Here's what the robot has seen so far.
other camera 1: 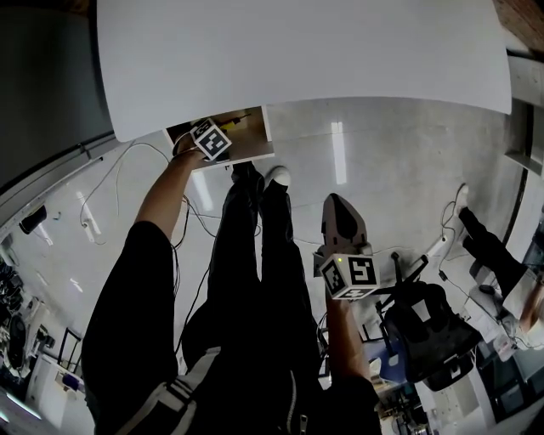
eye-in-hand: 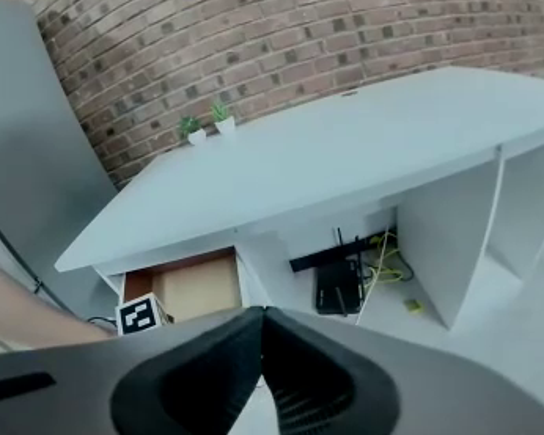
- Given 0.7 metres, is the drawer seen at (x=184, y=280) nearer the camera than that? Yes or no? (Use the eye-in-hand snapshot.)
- Yes
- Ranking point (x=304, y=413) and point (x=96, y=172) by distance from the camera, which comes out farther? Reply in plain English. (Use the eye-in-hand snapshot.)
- Of point (x=304, y=413) and point (x=96, y=172), the one sitting further away is point (x=96, y=172).
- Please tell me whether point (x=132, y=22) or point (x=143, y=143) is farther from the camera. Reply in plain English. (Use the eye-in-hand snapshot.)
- As for point (x=132, y=22) and point (x=143, y=143), the farther away is point (x=143, y=143).
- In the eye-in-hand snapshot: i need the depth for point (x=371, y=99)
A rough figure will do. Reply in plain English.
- From the lens, point (x=371, y=99) is about 0.57 metres away.
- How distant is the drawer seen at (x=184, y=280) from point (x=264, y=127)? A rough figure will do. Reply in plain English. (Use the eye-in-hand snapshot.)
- The distance from point (x=264, y=127) to the drawer seen at (x=184, y=280) is 0.46 metres.
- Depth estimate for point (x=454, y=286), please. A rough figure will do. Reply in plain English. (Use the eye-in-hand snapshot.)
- In camera coordinates, point (x=454, y=286) has a depth of 0.62 metres.
